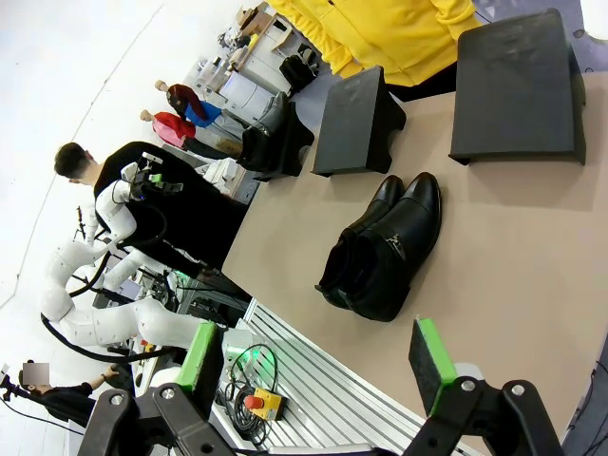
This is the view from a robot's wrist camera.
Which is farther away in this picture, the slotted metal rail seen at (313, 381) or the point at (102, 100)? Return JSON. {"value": "point at (102, 100)"}
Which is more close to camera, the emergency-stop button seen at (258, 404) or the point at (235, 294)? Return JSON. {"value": "emergency-stop button seen at (258, 404)"}
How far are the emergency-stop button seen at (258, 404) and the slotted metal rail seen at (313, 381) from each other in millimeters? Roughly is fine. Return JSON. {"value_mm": 164}
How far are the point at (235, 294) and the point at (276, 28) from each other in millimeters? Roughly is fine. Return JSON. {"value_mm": 3707}
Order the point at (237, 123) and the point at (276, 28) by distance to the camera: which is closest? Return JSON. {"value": "point at (276, 28)"}
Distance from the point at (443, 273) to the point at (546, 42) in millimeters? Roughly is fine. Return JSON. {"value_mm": 395}
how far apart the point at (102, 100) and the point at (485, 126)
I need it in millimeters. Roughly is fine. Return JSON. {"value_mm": 5404}
